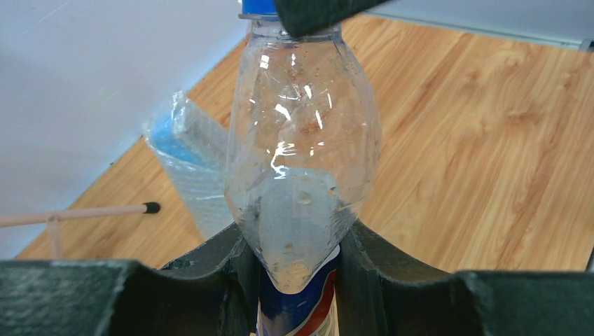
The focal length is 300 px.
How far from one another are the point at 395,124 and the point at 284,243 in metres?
0.424

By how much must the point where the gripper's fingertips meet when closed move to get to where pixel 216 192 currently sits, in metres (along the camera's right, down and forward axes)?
(-0.092, 0.006, 0.180)

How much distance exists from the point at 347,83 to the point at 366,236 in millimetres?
49

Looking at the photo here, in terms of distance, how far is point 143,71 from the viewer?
1.960ft

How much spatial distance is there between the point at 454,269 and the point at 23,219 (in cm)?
49.2

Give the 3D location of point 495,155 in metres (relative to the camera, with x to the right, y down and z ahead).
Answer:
(0.258, -0.021, 0.401)

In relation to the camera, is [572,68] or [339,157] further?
[572,68]

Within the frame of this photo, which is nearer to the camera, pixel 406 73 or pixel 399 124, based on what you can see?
pixel 399 124

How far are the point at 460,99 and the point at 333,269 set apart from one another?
0.456m

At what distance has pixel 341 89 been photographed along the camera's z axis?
80mm

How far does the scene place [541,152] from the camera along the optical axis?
38.6 cm

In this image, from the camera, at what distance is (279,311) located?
0.099m

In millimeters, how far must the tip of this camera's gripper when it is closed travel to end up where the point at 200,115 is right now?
189

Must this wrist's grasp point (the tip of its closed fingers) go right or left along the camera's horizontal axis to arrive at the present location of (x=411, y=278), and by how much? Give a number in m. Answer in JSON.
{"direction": "right", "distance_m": 0.024}

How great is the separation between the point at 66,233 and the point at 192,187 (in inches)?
14.75

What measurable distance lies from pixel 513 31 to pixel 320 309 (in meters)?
0.667

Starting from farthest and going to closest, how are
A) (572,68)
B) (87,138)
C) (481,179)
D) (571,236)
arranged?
(87,138) > (572,68) > (481,179) > (571,236)

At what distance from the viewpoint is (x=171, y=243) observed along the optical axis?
460mm

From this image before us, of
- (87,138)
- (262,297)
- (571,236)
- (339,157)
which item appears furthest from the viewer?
(87,138)

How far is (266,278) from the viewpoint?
0.099 meters

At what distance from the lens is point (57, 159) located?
0.541 metres

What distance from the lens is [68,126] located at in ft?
1.751

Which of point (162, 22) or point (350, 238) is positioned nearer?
point (350, 238)

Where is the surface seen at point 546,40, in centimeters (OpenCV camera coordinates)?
(42.5, -22.6, 52.1)

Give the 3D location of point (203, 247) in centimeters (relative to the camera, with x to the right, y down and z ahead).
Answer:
(-2.9, 2.2, 8.8)

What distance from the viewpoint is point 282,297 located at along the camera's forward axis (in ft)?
0.314

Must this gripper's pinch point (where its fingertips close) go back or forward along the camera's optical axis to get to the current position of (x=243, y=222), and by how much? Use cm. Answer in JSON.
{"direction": "back", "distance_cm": 6.3}
